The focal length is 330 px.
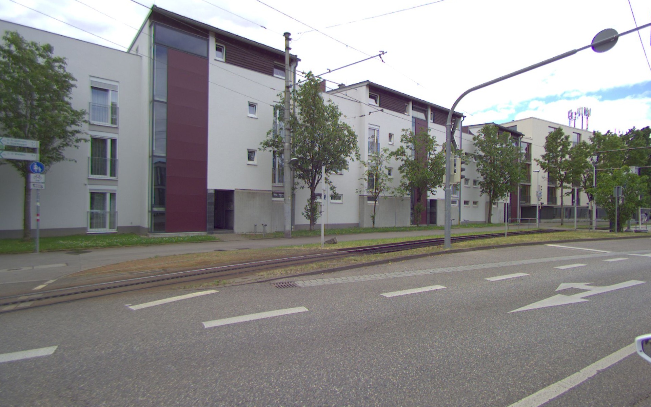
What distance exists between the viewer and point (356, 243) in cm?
1410

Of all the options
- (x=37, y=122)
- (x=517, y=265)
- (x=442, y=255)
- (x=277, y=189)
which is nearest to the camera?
(x=517, y=265)

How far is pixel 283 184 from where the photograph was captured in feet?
59.2

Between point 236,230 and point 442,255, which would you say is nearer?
point 442,255

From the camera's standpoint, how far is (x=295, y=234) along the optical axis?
18.7m

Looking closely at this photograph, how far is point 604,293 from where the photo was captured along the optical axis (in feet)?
19.5

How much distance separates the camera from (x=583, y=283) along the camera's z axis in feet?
22.1

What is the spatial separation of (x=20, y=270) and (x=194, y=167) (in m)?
10.3

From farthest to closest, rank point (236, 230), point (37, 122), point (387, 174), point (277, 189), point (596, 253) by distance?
point (387, 174), point (277, 189), point (236, 230), point (37, 122), point (596, 253)

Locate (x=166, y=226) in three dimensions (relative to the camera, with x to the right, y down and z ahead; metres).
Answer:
(-8.30, 1.00, 17.22)

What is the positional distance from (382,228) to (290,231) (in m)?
7.16

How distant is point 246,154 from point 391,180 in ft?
41.9

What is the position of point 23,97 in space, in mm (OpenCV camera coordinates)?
(-11622, -3972, 12740)

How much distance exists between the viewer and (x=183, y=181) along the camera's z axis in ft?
58.3

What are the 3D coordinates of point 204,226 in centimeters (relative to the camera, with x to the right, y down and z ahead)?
(-682, 109, 1841)

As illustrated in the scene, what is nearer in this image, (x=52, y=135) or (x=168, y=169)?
(x=52, y=135)

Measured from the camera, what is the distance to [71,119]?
14819 mm

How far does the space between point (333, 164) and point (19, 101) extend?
15673 mm

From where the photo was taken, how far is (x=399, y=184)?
1131 inches

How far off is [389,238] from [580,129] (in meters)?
52.2

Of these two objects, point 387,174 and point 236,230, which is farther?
point 387,174

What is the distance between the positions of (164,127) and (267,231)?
303 inches

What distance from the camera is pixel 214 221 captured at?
862 inches
